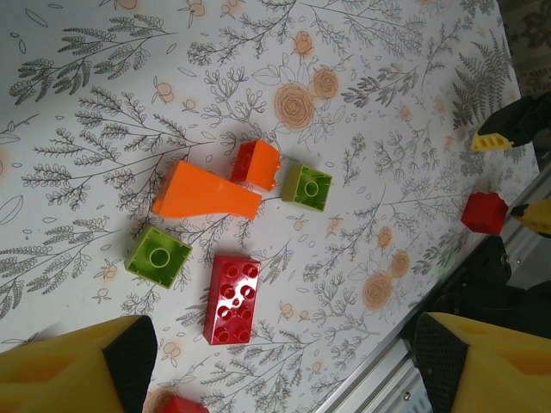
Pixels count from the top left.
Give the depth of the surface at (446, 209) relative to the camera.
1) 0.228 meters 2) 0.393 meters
2
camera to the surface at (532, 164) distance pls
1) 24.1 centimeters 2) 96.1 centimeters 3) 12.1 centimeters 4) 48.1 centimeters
4
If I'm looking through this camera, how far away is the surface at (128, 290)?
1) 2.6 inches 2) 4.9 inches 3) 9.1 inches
3
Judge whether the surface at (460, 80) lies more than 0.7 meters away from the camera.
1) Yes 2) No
2
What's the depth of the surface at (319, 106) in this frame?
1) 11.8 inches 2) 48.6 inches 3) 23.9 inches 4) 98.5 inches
1
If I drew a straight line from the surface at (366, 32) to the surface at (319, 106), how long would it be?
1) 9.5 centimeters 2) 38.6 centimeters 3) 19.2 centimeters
1
